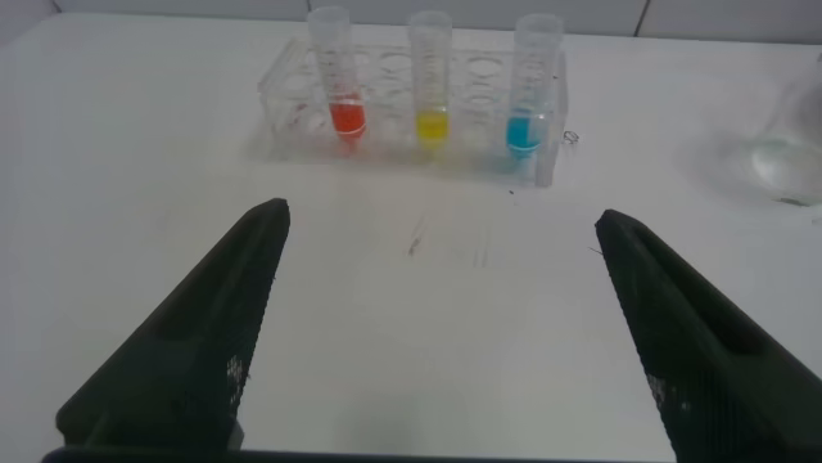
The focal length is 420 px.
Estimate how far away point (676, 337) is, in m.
0.08
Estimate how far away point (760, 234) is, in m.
0.30
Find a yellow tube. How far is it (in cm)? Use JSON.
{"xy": [430, 94], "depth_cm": 31.9}
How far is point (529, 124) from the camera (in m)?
0.31
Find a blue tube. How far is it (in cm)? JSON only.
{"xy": [529, 99], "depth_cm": 30.0}
